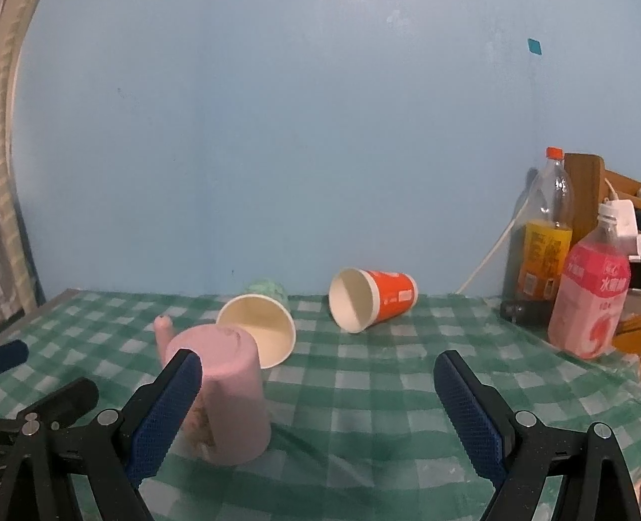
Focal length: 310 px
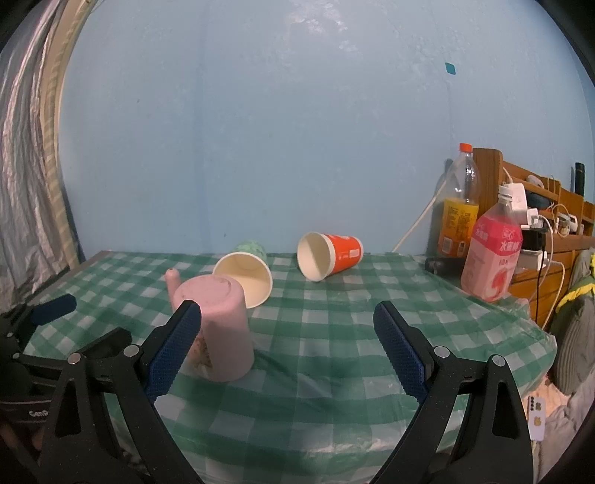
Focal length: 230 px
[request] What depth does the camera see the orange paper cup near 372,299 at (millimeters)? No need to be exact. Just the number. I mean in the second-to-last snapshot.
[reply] 359
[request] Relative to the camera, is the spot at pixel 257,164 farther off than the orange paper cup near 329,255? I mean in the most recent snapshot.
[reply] Yes.
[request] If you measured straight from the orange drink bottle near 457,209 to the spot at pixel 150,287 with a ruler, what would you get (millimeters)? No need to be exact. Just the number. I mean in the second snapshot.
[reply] 605
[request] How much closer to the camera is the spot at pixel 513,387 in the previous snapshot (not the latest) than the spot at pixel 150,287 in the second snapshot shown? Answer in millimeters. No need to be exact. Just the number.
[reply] 94
